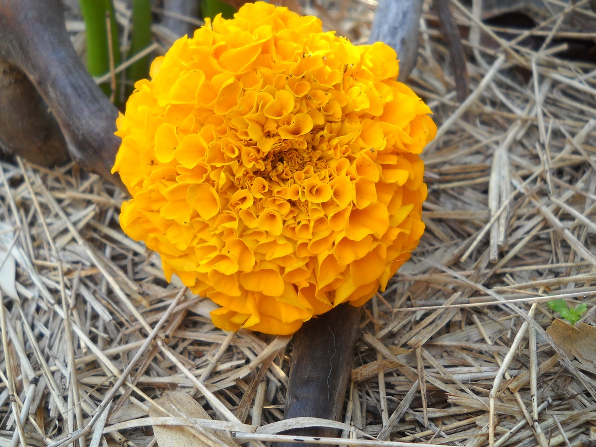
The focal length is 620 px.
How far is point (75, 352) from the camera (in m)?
0.17
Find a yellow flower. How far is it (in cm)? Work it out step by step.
Pixel: (273, 168)
Edges: (193, 35), (359, 303)
Size in pixels = √((359 - 193)² + (303 - 35)²) = 315 px
Real size ≈ 7.4 cm
Distance from the camera = focal length · real size / size in pixels = 620 · 7.4 / 315 = 14.6 cm
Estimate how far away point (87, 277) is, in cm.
19.0
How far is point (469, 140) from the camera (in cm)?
21.4
